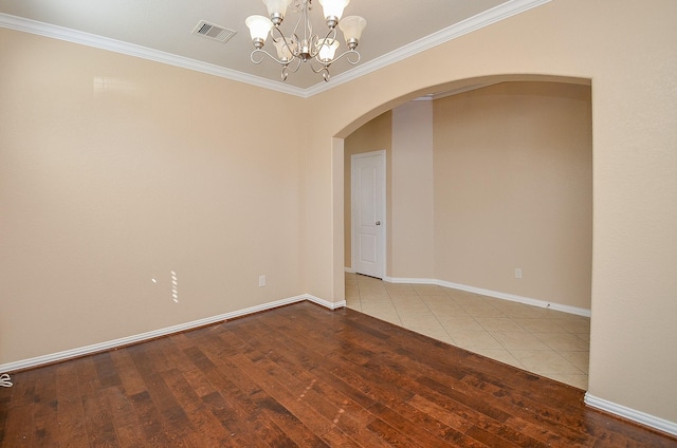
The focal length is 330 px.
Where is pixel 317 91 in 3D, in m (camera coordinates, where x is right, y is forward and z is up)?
(-0.27, 4.20, 1.71)

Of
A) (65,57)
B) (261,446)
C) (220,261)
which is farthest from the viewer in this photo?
(220,261)

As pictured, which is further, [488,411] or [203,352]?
[203,352]

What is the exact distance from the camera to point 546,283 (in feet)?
13.6

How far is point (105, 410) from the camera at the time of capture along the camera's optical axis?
2182 mm

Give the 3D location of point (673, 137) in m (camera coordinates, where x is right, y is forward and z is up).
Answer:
(1.89, 1.84, 0.49)

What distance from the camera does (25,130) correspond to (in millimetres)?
2656

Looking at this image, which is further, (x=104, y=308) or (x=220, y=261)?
(x=220, y=261)

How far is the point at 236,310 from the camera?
3.88 metres

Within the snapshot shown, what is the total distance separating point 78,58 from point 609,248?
172 inches

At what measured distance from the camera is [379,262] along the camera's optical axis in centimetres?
572

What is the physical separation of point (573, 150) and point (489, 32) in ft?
7.22

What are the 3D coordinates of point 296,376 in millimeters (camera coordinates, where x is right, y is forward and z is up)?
(-330, 2580, -1207)

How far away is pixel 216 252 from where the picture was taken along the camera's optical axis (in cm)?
369

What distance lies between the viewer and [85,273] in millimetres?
2922

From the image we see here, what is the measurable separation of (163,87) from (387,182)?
3511 millimetres

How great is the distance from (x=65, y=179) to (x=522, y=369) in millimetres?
4162

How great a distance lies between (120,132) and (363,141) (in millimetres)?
3840

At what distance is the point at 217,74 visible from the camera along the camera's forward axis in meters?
3.60

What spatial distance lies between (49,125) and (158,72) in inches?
41.6

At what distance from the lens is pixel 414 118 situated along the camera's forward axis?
5312 mm

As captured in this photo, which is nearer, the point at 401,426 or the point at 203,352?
the point at 401,426

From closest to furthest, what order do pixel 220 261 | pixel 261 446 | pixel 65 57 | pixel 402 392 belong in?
pixel 261 446
pixel 402 392
pixel 65 57
pixel 220 261
